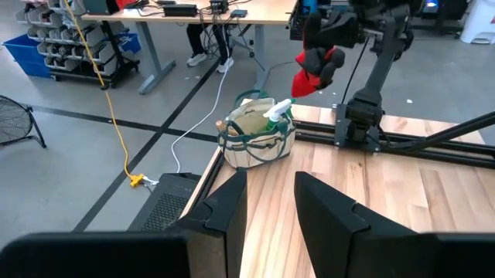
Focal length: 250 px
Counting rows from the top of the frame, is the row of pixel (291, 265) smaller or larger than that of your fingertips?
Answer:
larger
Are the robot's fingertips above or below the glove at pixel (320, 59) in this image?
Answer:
below
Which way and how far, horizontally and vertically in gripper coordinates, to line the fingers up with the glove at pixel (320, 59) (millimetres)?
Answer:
112 mm right, 42 mm up
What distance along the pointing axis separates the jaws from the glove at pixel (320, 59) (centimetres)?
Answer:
36.1 cm
